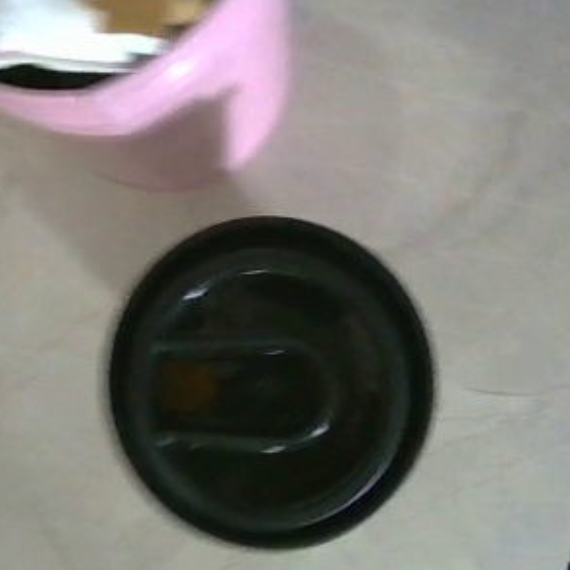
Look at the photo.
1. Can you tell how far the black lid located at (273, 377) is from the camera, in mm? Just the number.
196
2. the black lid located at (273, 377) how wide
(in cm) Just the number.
8.4
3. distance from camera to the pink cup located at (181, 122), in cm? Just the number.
21.4
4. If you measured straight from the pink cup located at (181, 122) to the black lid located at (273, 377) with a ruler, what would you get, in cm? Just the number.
7.5
